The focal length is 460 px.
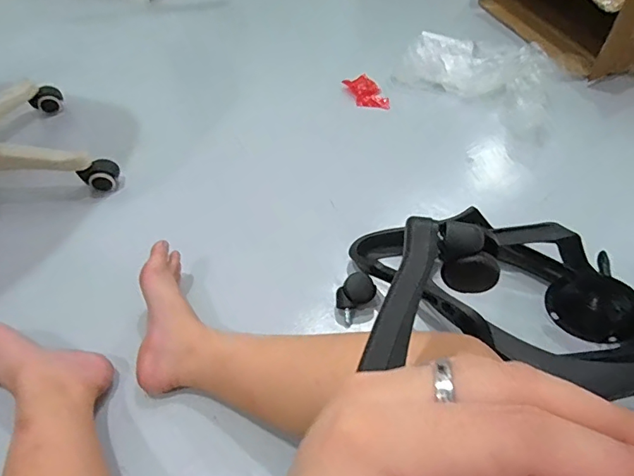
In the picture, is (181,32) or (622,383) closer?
(622,383)

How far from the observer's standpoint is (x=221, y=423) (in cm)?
61.4

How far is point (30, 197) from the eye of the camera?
85.8 centimetres

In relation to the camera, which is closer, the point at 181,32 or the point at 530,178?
the point at 530,178

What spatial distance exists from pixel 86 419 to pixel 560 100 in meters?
1.131

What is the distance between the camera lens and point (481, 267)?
374 mm

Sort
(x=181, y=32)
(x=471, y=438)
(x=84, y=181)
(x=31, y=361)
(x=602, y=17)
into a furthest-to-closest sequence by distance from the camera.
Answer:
(x=181, y=32), (x=602, y=17), (x=84, y=181), (x=31, y=361), (x=471, y=438)

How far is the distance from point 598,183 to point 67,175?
1.074 meters

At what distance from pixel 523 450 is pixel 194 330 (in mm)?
577

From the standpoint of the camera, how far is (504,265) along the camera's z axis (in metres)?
0.751

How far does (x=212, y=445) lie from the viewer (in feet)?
1.962

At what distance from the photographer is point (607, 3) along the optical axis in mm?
1071

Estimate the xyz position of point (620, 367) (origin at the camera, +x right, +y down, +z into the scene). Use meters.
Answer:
(0.424, 0.181, 0.617)

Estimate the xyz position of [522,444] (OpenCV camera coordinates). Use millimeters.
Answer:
(44, 44, 95)

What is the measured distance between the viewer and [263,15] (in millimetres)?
1682

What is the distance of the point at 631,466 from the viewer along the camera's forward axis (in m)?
0.091

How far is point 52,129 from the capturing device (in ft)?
3.236

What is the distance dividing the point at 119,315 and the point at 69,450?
463mm

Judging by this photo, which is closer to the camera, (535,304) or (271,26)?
(535,304)

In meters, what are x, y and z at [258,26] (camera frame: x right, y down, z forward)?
(-0.208, -0.764, 1.681)

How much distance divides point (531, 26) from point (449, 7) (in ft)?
1.062

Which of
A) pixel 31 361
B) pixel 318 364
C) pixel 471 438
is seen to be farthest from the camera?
pixel 31 361

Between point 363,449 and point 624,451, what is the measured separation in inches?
2.17
